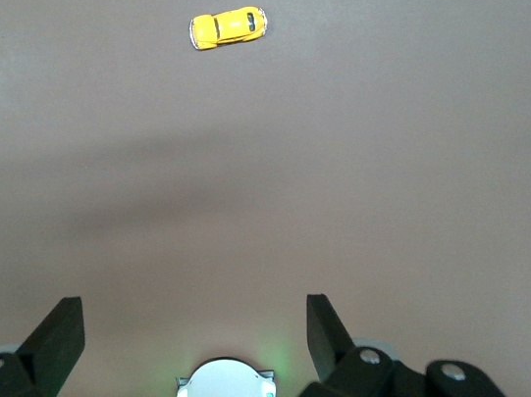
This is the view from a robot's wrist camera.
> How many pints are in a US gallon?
There are eight pints in a US gallon.
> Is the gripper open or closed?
It's open.
> The yellow beetle car at (228, 25) — how much sideways and how much up or down to line up? I need it in centimeters. No need to be exact.
2 cm right, 21 cm up
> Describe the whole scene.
The camera looks down on a smooth, greyish-brown surface that is mostly empty, with soft shadows across it. A yellow toy car lies near the top. Two black gripper fingers come in from the bottom corners, with a pale rounded part between them.
> Robot self-check: advance 20 cm in gripper direction; still short of the yellow beetle car at (228, 25)?
yep
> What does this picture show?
A small yellow toy car sits on a plain greyish-brown surface, with the black fingers of a gripper at the bottom of the view.
